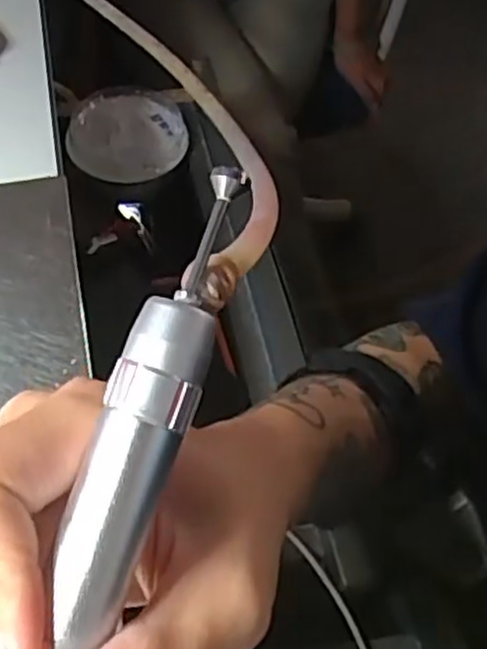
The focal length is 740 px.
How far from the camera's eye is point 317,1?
34.88 inches

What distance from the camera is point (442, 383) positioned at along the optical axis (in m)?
0.354

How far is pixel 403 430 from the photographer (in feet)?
1.032

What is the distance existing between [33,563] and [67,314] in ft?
0.552

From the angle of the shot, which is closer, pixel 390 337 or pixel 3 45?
pixel 390 337

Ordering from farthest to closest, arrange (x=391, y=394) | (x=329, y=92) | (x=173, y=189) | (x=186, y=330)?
(x=329, y=92)
(x=173, y=189)
(x=391, y=394)
(x=186, y=330)

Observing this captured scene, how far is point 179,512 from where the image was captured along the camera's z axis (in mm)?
179

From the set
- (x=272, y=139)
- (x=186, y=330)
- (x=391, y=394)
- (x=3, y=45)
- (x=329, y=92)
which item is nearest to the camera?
(x=186, y=330)

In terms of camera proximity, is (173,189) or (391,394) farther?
(173,189)

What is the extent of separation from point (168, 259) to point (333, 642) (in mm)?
246

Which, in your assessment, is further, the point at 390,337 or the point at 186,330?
the point at 390,337

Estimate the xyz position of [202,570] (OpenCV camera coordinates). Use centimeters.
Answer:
(-1.0, 5.4, 17.0)

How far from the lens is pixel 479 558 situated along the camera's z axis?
284mm

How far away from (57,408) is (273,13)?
32.87 inches

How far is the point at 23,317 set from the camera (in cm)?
30.0

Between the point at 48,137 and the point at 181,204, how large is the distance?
144 millimetres

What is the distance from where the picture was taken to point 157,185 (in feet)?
1.632

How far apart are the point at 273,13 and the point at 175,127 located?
0.449m

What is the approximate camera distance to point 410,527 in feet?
0.945

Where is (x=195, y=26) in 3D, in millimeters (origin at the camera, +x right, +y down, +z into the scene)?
(-59, -364, 867)

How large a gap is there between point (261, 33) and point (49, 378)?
0.717m

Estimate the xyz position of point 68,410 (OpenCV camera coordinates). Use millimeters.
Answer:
(-40, 19, 165)

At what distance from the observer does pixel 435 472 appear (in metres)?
0.314
